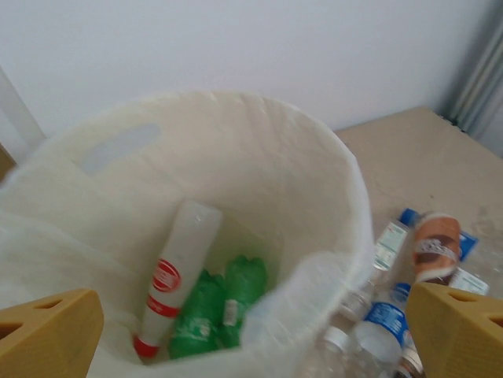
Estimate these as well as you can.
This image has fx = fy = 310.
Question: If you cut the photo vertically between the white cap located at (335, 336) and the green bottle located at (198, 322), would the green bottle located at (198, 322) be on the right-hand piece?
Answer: No.

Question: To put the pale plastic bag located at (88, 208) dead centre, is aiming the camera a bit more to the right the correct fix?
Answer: No.

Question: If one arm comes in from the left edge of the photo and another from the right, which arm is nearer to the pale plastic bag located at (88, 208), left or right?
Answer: Left.

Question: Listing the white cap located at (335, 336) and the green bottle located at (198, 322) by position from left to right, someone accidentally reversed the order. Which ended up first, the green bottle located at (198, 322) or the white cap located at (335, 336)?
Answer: The white cap.

